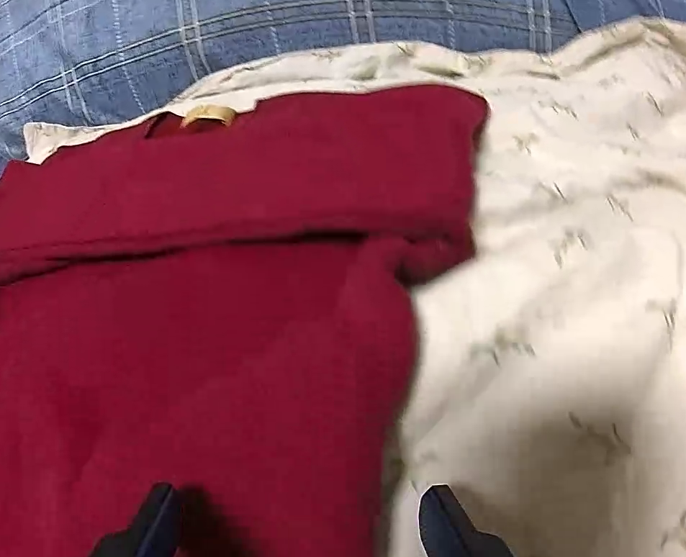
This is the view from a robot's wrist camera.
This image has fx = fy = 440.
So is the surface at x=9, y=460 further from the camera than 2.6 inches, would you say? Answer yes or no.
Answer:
Yes
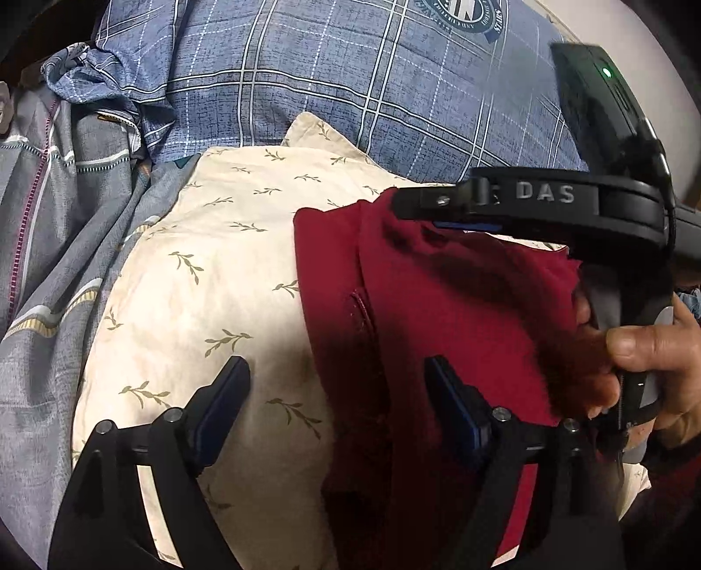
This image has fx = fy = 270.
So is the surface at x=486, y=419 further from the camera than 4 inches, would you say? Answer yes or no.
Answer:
No
